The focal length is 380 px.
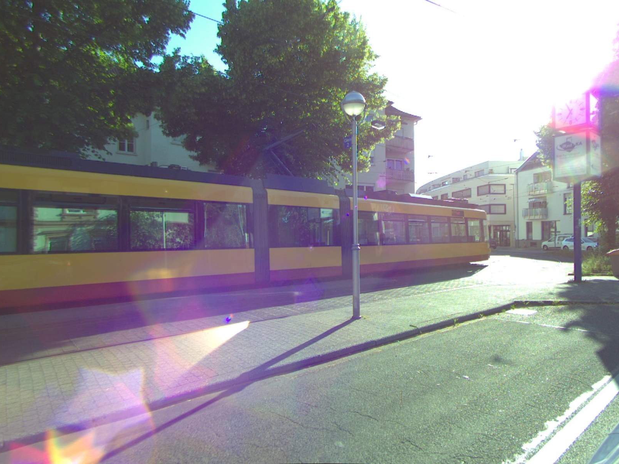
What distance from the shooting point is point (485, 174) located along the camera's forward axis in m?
59.1

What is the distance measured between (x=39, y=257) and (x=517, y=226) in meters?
56.2

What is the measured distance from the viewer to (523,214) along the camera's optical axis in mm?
51539

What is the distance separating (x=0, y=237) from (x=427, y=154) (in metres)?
16.6

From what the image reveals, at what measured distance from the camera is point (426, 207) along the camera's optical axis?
16826 millimetres

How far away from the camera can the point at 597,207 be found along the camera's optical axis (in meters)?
22.6

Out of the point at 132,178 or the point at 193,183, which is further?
the point at 193,183

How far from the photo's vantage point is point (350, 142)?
6756 millimetres

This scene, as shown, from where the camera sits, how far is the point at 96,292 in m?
8.63

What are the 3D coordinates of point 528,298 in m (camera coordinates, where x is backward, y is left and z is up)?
(-8.20, -4.78, -1.39)

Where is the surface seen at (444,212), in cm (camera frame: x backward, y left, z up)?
(-1785, -637, 91)

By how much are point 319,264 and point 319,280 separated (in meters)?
0.52

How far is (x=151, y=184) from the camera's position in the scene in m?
9.49

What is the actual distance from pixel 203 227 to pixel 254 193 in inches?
74.8

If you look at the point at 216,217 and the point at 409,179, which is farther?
the point at 409,179

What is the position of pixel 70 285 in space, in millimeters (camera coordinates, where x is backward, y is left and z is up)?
(-8355, 5039, -1096)

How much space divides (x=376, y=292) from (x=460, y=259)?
10.1 m

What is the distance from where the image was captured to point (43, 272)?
318 inches

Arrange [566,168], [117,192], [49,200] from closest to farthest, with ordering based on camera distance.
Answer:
[117,192], [49,200], [566,168]

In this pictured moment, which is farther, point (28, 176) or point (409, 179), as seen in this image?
point (409, 179)

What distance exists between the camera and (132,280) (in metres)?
9.11

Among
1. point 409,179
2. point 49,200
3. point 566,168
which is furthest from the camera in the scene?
point 409,179

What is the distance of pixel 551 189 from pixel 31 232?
52.5m
